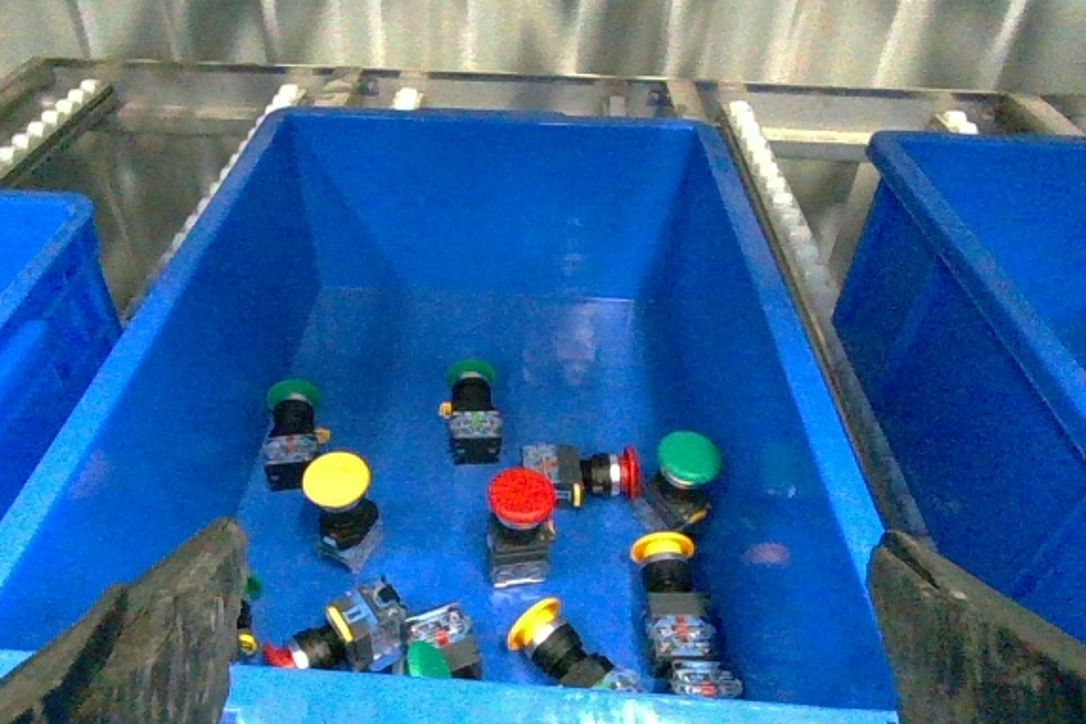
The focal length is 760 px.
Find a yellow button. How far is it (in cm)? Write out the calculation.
Position in the image: (334, 478)
Edges: (304, 480), (370, 480)
Size in pixels = 370 - 304 = 66 px
True size ≈ 3.9 cm
Distance from the camera = focal length * true size / size in pixels = 760 * 3.9 / 66 = 44.9 cm
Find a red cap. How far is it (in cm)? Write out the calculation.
Position in the image: (520, 493)
Edges: (489, 498), (556, 498)
Size in pixels = 556 - 489 = 67 px
True size ≈ 3.8 cm
Distance from the camera = focal length * true size / size in pixels = 760 * 3.8 / 67 = 43.1 cm
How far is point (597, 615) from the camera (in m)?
0.455
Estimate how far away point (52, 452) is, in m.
0.326
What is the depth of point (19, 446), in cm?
41.9
